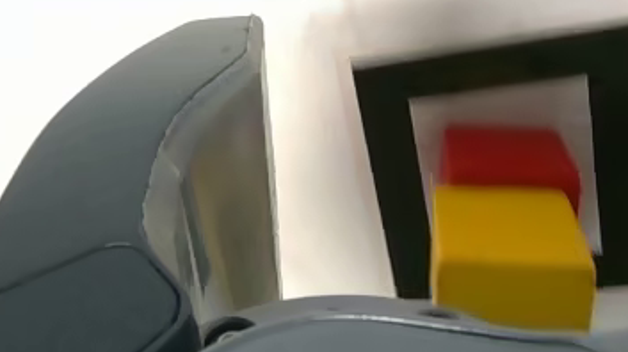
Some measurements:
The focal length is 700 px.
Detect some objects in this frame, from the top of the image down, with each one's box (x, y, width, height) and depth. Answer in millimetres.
1. red cube: [439, 126, 143, 89]; 234 mm
2. yellow cube: [431, 187, 165, 144]; 189 mm

